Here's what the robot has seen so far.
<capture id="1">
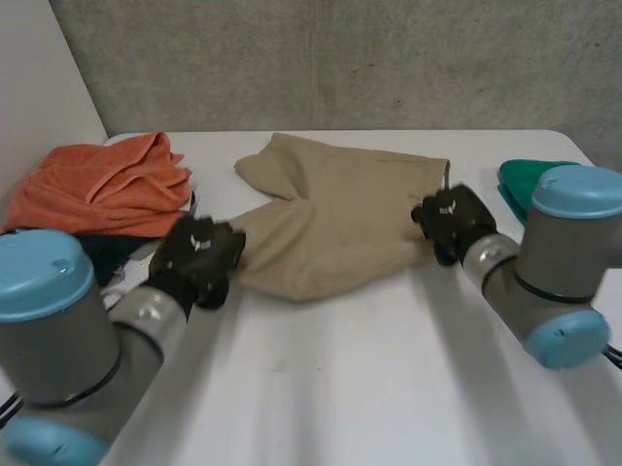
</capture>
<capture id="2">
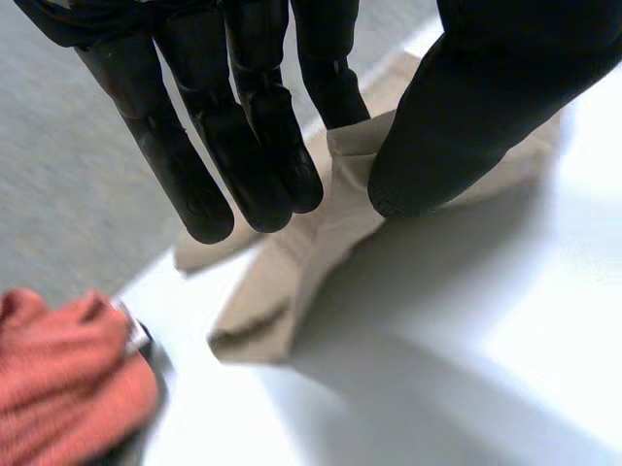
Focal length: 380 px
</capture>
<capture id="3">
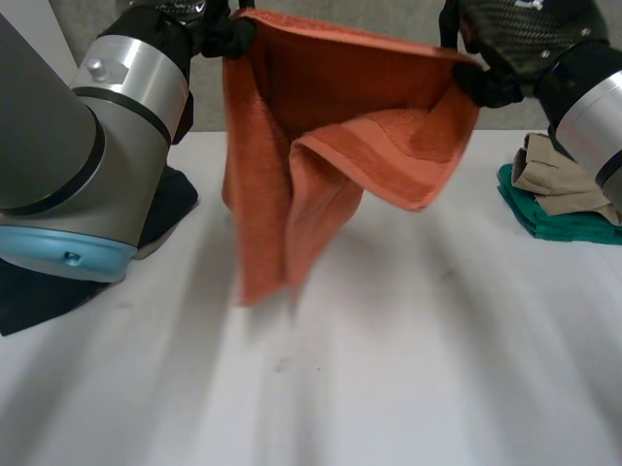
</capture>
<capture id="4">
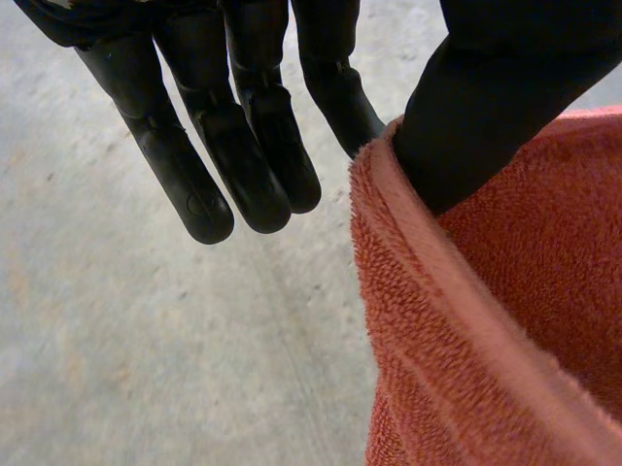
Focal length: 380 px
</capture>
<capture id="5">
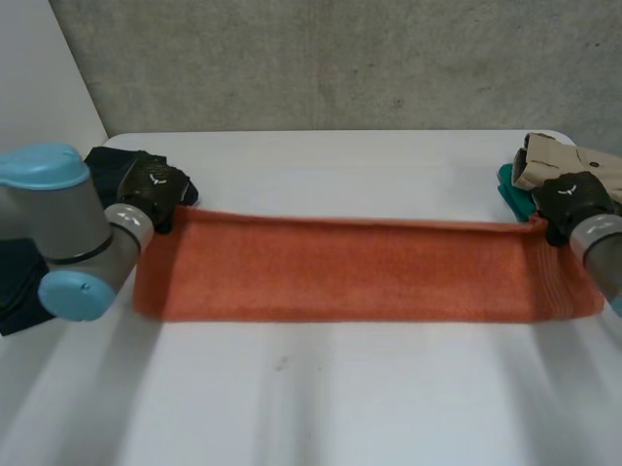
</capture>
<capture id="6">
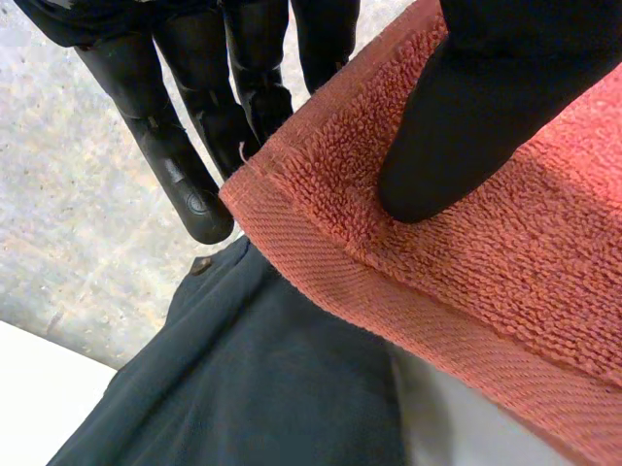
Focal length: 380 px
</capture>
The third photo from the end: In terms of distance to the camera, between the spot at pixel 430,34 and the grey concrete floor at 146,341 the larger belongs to the spot at pixel 430,34.
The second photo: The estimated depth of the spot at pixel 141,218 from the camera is sixty-five centimetres.
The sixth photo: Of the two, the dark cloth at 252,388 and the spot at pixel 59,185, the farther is the spot at pixel 59,185.
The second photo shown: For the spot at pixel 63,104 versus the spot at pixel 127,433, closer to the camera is the spot at pixel 127,433.
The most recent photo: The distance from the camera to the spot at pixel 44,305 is fifty-one centimetres.
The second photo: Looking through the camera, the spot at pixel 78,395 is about twenty-seven centimetres away.
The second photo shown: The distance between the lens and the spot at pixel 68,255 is sixty-one centimetres.
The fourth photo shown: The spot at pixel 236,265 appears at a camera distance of sixty-four centimetres.
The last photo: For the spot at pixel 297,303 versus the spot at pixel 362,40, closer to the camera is the spot at pixel 297,303.
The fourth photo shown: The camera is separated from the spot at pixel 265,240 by sixty-six centimetres.
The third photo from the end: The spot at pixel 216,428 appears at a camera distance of fifty-six centimetres.
